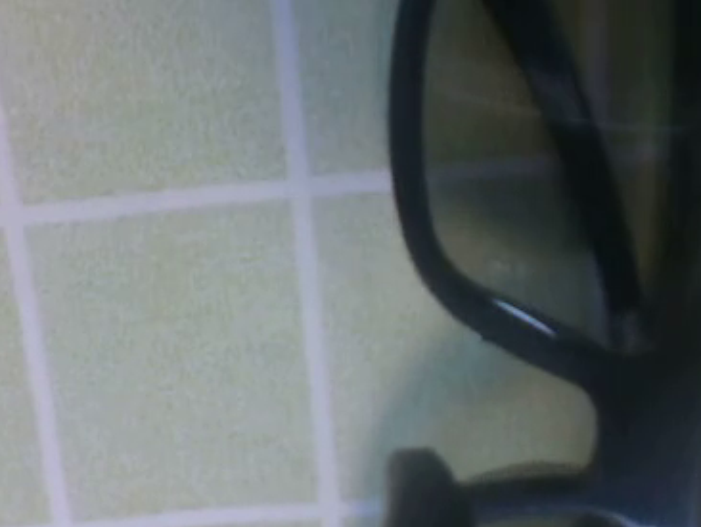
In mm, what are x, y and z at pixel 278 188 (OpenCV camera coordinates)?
(-11, -11, 172)

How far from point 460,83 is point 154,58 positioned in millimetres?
44

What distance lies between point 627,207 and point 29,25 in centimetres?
9.0

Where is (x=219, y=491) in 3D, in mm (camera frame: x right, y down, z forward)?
(-21, 36, 181)

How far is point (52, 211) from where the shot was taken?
0.556 ft

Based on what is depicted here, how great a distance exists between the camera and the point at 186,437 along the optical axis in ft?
0.586

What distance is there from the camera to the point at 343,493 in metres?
0.182

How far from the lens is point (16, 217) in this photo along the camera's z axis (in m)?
0.169

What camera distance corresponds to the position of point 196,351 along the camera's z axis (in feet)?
0.577

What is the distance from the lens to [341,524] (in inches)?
7.23

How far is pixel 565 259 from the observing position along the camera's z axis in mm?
176

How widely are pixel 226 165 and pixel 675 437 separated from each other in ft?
0.263

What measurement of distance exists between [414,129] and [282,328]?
3.6cm

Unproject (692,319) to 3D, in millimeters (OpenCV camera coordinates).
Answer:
(51, 8, 178)

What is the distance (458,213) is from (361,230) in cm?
1.5

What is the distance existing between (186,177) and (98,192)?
0.013m

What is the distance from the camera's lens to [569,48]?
16.9cm

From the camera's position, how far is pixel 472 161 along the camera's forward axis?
0.172 m
